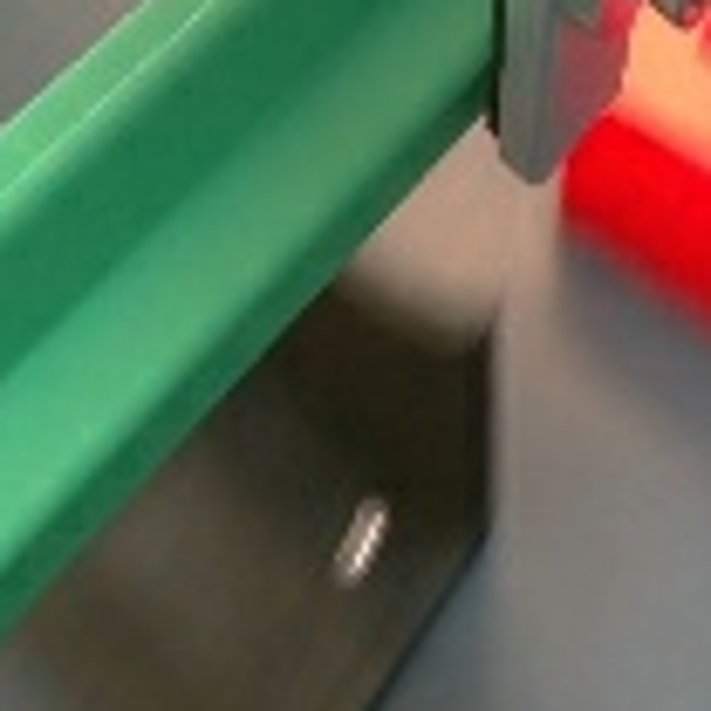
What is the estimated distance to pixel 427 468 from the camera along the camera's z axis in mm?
297

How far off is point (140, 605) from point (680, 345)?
16.8cm

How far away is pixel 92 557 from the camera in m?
0.300

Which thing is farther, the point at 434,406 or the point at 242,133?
the point at 434,406

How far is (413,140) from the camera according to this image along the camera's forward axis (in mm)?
141

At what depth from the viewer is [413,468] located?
304 mm

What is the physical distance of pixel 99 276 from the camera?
0.429 ft

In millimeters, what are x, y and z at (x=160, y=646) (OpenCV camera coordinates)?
(-50, 56, 287)

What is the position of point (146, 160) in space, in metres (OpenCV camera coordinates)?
(-0.025, -0.018, 0.129)

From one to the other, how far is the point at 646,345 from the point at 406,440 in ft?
0.271

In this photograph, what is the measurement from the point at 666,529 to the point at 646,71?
10.0 cm

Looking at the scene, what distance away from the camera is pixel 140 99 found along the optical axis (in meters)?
0.125

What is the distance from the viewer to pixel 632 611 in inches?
11.39

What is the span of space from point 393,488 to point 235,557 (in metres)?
0.046

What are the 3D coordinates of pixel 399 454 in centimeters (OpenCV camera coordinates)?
(1.3, 2.1, 30.7)

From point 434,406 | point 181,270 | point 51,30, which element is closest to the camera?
point 181,270

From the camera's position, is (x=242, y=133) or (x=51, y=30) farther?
(x=51, y=30)

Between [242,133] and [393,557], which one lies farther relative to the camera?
[393,557]

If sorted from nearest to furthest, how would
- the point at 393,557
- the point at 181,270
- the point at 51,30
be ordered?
the point at 181,270
the point at 393,557
the point at 51,30

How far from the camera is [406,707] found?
0.933ft

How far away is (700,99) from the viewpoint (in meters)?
0.302

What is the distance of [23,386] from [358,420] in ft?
0.631

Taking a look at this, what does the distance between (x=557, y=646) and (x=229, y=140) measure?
184mm
